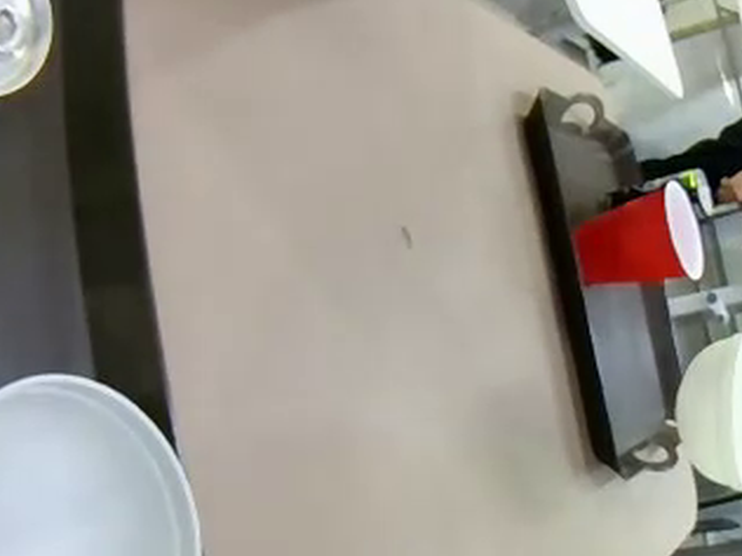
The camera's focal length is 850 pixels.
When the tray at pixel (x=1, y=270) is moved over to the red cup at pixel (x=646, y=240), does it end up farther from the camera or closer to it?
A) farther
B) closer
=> A
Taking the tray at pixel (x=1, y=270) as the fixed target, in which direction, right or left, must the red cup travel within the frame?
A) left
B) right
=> A
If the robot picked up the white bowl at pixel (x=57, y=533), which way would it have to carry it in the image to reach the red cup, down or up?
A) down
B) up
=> B
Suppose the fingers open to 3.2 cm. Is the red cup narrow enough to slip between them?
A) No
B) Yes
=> A
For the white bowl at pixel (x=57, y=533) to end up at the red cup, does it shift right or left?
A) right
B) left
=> A
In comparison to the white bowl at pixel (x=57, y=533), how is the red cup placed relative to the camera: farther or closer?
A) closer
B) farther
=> B
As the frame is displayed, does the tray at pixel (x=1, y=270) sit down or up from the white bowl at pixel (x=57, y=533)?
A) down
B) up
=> B
